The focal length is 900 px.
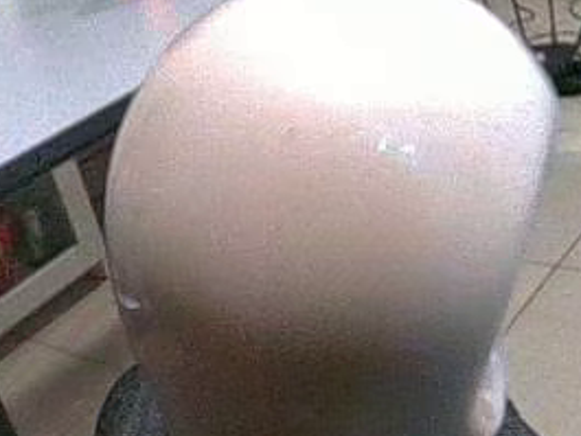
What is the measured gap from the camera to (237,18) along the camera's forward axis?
64 millimetres

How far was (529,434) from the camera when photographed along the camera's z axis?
0.074 metres

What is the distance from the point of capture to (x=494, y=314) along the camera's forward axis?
60 mm

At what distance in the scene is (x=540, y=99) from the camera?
2.58 inches
